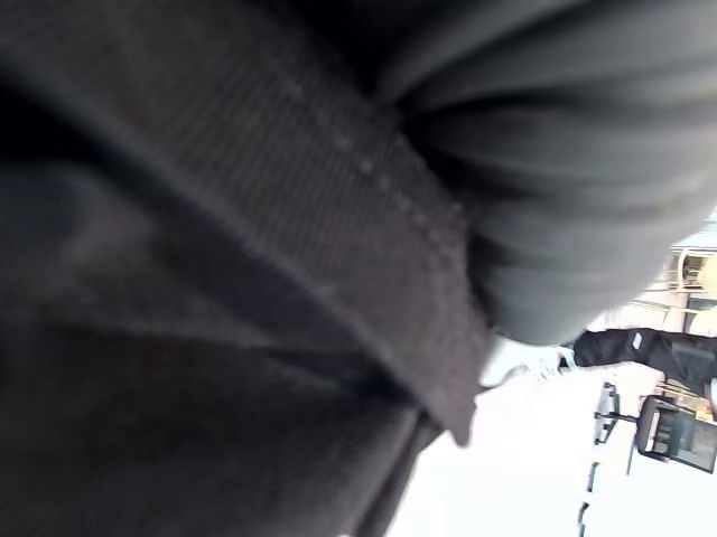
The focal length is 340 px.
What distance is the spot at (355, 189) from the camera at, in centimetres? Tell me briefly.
Its depth is about 5.9 cm.
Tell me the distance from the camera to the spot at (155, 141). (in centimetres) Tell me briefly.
4.8 cm.
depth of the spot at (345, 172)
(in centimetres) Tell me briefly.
5.8 cm, roughly.
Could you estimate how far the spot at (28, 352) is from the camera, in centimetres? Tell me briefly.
5.0 cm or so.
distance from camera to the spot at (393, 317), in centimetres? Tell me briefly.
About 6.3 cm.
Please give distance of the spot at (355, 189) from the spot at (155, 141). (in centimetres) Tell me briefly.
3.0 cm or so.
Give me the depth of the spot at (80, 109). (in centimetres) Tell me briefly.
4.6 cm, roughly.
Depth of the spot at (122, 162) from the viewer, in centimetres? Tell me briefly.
Roughly 4.9 cm.
